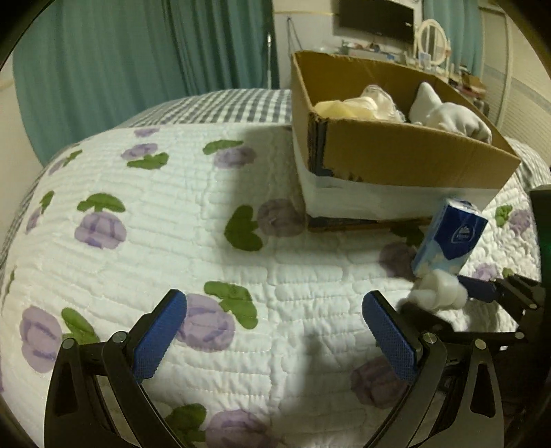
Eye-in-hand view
Operator: is point 348,330 more distant from the lens than point 178,135
Robot: No.
Operator: Find a blue tissue pack and give the pixel. (Use "can't see it" if it's out of view.)
Robot: 451,241
Operator: What's the depth of the checked sheet at 214,107 in this frame? [cm] Tell me briefly. (Use "can't see it" if it's out of view.)
Robot: Looks like 31.9 cm.
Operator: So how far away from us is the cardboard box at 406,155 in this picture? [cm] Tell me briefly. (Use "can't see it" if it's out of view.)
Robot: 10.2 cm or so.
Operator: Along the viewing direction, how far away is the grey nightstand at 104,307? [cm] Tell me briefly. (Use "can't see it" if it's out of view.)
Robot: can't see it
Operator: Along the viewing direction, how far away is point 174,168? [cm] Tell me briefly.
Robot: Looks like 20.6 cm.
